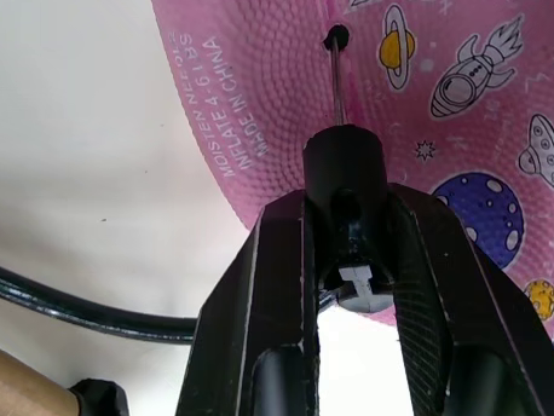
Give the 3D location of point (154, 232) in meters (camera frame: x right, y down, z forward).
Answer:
(-0.040, 0.008, 0.158)

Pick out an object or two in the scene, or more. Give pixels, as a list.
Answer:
- needle [336, 86]

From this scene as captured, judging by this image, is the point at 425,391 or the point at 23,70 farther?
the point at 23,70

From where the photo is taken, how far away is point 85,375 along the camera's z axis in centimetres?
16.4

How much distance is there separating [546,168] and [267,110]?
6.4 centimetres

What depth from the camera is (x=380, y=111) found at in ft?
0.357

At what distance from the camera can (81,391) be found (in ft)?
0.468

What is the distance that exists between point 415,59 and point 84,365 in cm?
14.0

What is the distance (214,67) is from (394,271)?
5.3cm

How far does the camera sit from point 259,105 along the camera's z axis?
0.099 metres

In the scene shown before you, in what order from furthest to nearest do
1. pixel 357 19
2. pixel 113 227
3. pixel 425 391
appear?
pixel 113 227
pixel 357 19
pixel 425 391

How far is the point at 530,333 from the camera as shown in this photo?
0.201 feet

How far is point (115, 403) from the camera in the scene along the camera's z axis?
0.473ft

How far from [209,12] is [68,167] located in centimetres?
7.4

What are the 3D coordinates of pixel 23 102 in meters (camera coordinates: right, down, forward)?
(-0.068, -0.029, 0.128)

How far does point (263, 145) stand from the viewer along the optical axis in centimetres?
10.4

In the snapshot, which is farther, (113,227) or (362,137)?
(113,227)

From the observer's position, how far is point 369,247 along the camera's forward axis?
8.4 cm
